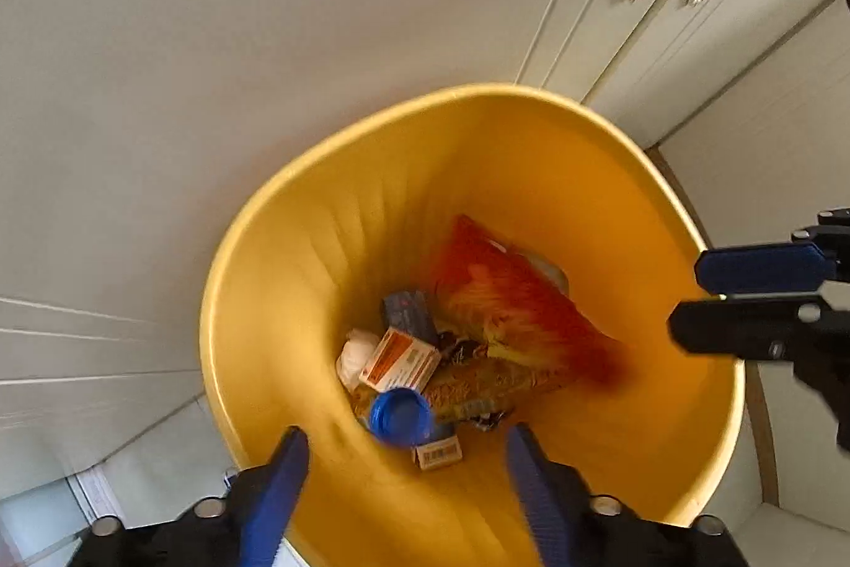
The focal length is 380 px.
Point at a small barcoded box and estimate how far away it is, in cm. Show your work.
Location: (439, 455)
Edges: (416, 462), (461, 446)
Size in the image = sqrt((461 - 416)^2 + (462 - 446)^2) = 48 px
Physical size ≈ 3.6 cm
Depth = focal length * physical size / size in the image = 380 * 3.6 / 48 = 28.5 cm
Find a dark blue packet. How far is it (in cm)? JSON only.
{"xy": [410, 312], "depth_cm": 28.9}
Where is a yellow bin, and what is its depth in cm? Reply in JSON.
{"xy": [627, 187], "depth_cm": 13.6}
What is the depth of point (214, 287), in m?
0.135
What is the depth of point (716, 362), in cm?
12.7
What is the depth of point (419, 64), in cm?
13.2
